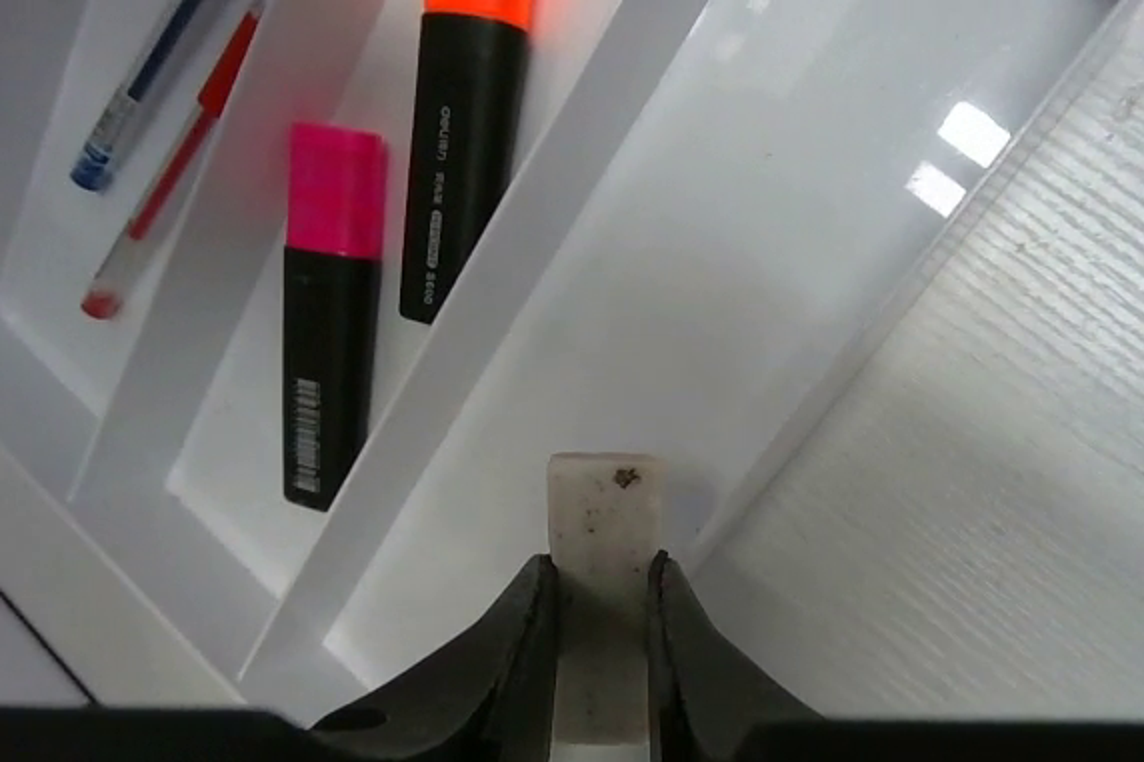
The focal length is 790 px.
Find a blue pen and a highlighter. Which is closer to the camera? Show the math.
Blue pen: at (105, 149), depth ~ 24.2 cm
Highlighter: at (335, 165), depth ~ 20.3 cm
Depths: 20.3 < 24.2
Closer: highlighter
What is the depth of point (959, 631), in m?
0.180
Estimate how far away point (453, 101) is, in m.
0.188
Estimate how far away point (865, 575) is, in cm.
18.6
